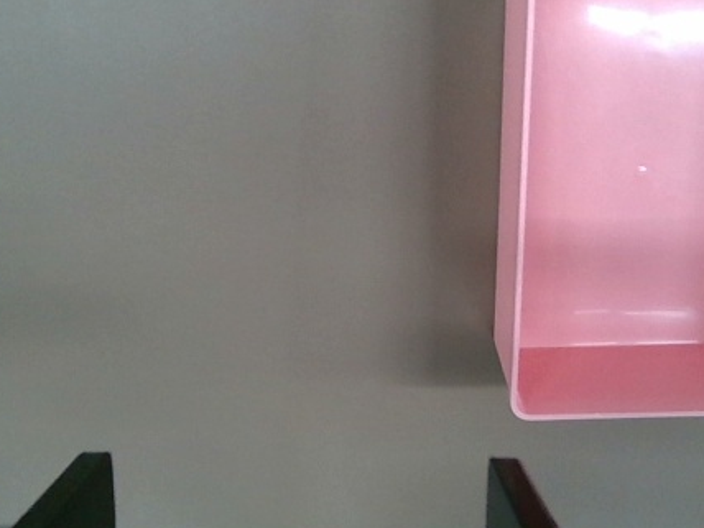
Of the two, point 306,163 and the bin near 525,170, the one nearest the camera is the bin near 525,170.
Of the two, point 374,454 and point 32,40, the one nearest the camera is point 32,40.
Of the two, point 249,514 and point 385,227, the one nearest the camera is point 385,227.
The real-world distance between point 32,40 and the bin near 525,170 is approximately 38.1 cm.
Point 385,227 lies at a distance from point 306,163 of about 8.2 cm.
